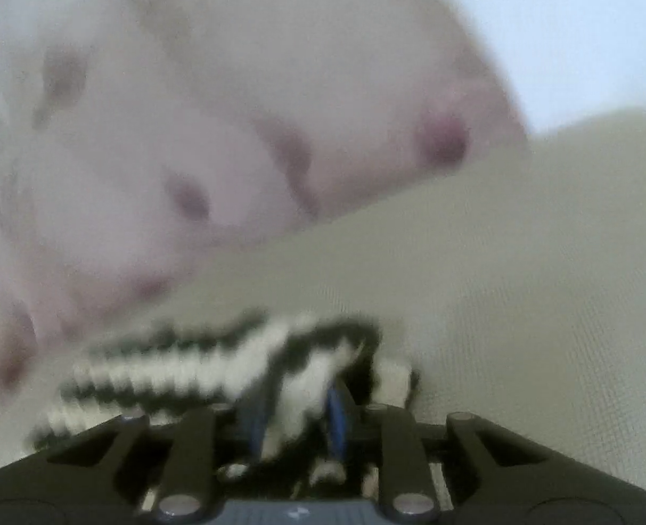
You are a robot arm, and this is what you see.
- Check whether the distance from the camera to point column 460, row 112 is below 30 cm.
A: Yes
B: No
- B
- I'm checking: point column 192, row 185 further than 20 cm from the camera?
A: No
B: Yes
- B
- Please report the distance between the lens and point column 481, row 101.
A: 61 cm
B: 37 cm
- B
